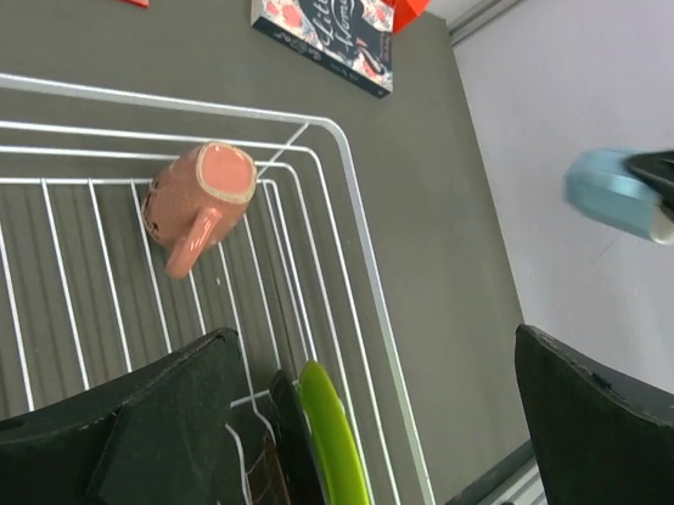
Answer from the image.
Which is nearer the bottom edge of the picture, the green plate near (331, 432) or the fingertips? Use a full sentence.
The green plate near (331, 432) is closer to the bottom edge than the fingertips.
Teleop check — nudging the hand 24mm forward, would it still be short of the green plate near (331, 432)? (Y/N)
Y
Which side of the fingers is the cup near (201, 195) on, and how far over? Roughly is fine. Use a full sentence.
The arm's lateral step to align the jaws with the cup near (201, 195) is 117mm to the left.
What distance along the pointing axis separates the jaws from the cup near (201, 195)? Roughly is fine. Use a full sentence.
The approach depth from the fingertips to the cup near (201, 195) is about 164mm.
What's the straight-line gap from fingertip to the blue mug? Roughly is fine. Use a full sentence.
The Euclidean distance from the gripper fingertips to the blue mug is 390mm.
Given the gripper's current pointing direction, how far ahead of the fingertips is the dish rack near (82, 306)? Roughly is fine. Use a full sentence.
Depth-wise, along the approach, the dish rack lies in front of the fingers by 121mm.
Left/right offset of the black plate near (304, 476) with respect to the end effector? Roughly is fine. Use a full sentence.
The off-center distance of the black plate near (304, 476) from the gripper centerline is 43mm to the left.
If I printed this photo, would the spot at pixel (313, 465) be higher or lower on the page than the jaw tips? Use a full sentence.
The spot at pixel (313, 465) is lower in the photo.
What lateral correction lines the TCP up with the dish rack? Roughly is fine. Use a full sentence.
Centering the tool tip on the dish rack calls for a sideways translation of 214mm to the left.
